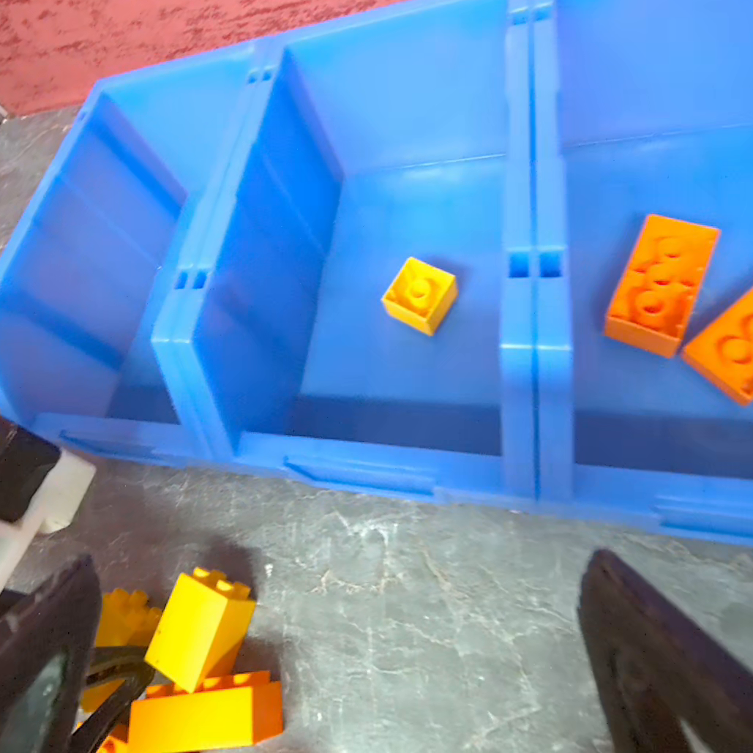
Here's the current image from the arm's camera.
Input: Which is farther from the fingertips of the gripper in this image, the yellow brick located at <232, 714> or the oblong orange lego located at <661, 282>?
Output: The oblong orange lego
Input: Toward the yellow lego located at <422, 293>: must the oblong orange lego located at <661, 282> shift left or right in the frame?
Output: Left
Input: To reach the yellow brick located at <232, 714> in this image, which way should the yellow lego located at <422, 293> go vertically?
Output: Down
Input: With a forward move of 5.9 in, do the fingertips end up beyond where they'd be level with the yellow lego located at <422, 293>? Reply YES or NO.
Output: NO
